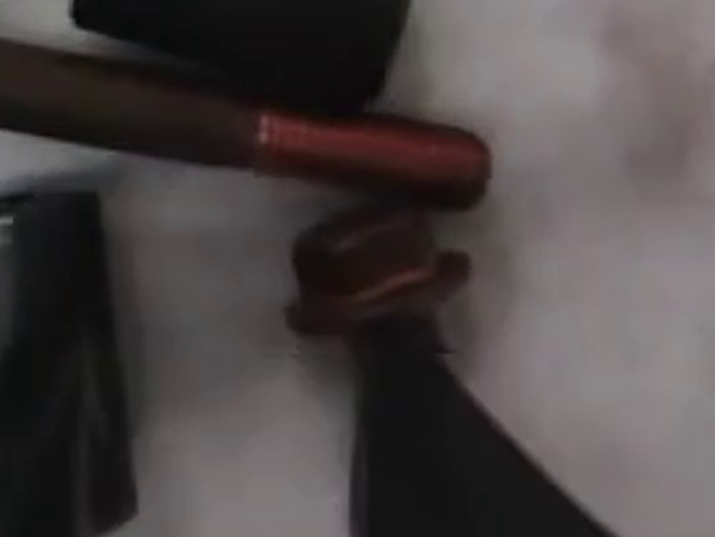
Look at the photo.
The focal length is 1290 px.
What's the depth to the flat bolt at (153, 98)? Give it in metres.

0.135 m

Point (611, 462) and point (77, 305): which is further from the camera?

point (611, 462)

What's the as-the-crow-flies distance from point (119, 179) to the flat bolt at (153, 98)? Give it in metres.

0.015 m

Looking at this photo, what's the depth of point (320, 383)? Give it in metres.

0.153 m

